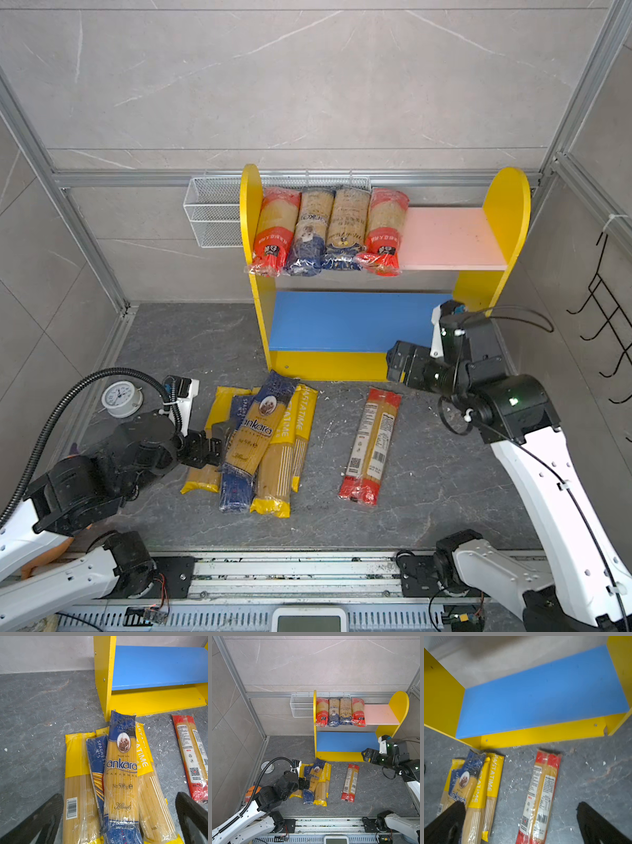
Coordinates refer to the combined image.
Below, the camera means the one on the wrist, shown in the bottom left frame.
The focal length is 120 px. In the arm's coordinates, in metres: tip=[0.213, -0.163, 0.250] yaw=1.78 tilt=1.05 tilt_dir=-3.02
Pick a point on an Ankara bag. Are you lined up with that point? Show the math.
Ankara bag: at (121, 773)
Spot straight below the gripper: (107, 810)
Error right in the picture: about 0.029 m
Error up in the picture: about 0.068 m
Picture right, in the arm's axes = (cos(yaw), sin(yaw)) = (cos(1.78), sin(1.78)) = (-0.208, 0.978)
Picture up, in the arm's axes = (-sin(yaw), cos(yaw)) = (-0.978, -0.208)
Move = error right * picture right + error up * picture up = 0.029 * (-0.208, 0.978) + 0.068 * (-0.978, -0.208) = (-0.073, 0.014) m
Target = tip + move = (0.213, -0.163) + (-0.073, 0.014) = (0.140, -0.149) m
Distance to move = sqrt((-0.073)^2 + 0.014^2) = 0.074 m
Lined up (within 0.02 m)? 0.074 >= 0.02, so no
